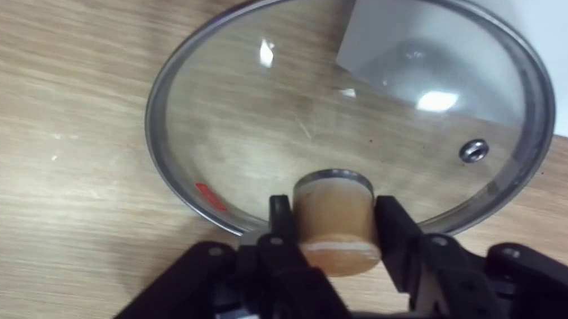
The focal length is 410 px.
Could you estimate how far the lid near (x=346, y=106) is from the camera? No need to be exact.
The depth is 22 cm.

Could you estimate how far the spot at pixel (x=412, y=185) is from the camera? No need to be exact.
The depth is 24 cm.

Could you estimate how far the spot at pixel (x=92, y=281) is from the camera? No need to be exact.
The depth is 27 cm.

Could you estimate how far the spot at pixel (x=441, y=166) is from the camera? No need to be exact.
The depth is 23 cm.

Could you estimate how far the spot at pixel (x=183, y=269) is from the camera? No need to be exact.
The depth is 11 cm.

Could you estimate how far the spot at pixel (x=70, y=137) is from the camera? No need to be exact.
The depth is 22 cm.

